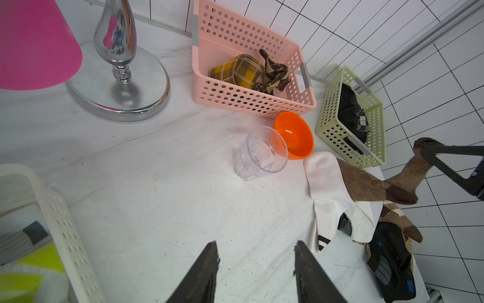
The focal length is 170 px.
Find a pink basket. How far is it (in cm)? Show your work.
Location: (227, 35)
Edges: (243, 112), (261, 25)
Size in pixels = √((261 - 243)² + (112 - 25)²) = 89 px
True size ≈ 22.7 cm
Depth = focal length · true size / size in pixels = 170 · 22.7 / 89 = 43.4 cm
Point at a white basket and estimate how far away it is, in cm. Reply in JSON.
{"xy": [59, 220], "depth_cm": 17.1}
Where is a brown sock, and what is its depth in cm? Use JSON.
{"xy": [367, 188], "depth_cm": 37.0}
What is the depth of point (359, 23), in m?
0.496
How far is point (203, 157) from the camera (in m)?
0.324
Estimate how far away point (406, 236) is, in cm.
46.4
